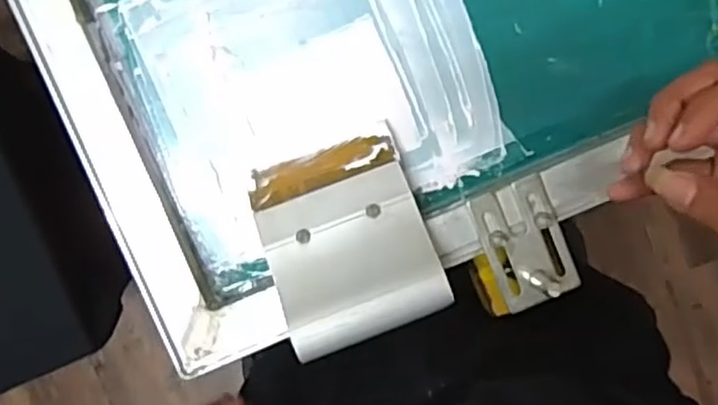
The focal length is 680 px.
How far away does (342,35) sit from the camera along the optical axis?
17.82 inches

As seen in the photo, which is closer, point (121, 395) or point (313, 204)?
point (313, 204)

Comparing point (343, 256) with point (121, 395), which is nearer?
point (343, 256)

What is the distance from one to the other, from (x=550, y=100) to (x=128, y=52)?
0.930 ft

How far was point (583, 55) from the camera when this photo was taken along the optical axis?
460mm

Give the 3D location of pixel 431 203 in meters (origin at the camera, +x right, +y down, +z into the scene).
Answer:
(0.049, 0.001, 0.465)

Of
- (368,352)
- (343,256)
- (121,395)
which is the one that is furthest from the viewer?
(121,395)

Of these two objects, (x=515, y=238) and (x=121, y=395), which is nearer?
(x=515, y=238)

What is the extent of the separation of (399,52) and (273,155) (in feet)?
0.36

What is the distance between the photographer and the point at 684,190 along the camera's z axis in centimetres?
30.8

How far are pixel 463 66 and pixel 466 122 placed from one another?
3.7 cm

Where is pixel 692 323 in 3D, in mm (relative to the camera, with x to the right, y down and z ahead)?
(669, 243, 1364)

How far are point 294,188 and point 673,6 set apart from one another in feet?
0.93

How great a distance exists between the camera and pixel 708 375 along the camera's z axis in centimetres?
137.4

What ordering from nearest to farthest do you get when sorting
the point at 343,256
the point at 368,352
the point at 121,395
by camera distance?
the point at 343,256
the point at 368,352
the point at 121,395

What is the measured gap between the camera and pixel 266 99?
45.4 cm

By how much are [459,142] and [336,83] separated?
92mm

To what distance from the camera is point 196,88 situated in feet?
1.47

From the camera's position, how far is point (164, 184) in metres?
0.44

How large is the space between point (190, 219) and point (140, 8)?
14.2 centimetres

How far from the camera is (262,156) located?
45.5cm

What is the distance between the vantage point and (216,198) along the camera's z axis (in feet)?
1.50

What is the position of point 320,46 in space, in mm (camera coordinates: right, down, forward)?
(-25, -103, 453)
